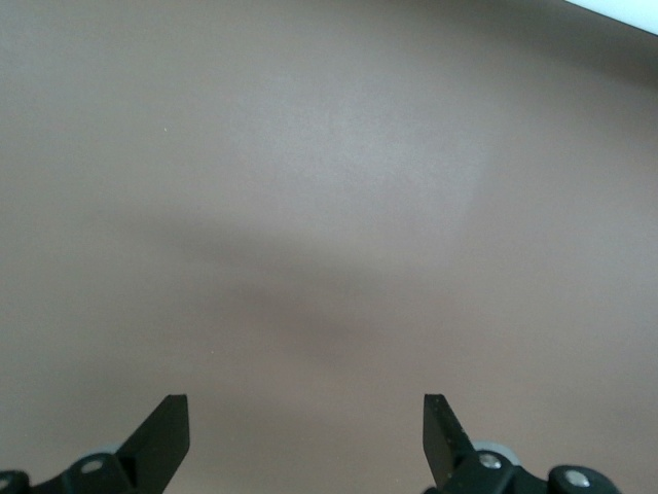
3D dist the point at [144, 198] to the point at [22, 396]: 0.314 meters.
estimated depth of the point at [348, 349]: 0.522 meters.
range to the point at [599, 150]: 0.491 meters.
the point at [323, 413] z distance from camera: 0.535 meters.
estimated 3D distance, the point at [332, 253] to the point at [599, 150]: 0.357 meters.
